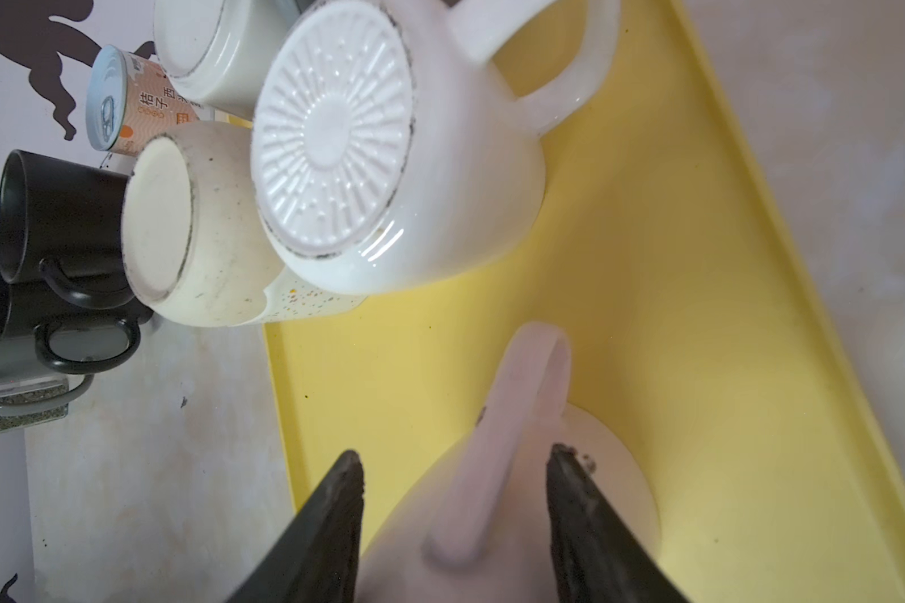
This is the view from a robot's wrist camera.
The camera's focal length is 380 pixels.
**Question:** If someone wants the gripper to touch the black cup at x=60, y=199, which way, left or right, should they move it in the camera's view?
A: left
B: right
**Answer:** A

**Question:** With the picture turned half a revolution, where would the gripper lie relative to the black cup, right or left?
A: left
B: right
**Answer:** A

